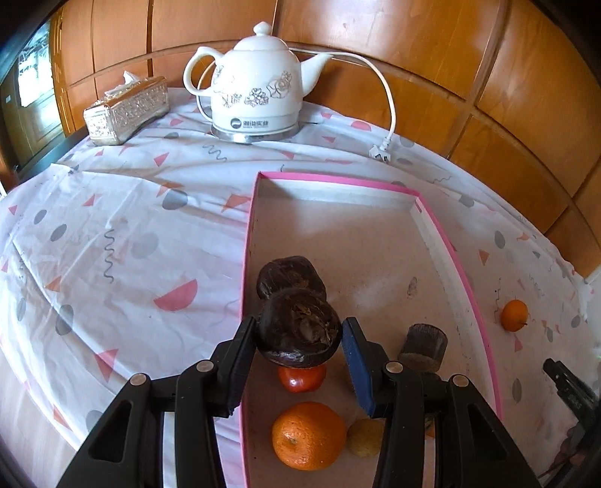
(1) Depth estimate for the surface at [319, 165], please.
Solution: 10 inches
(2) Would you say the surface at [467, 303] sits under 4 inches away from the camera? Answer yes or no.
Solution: No
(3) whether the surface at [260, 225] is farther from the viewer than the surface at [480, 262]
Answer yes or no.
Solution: No
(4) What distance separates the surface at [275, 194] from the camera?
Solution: 9 inches
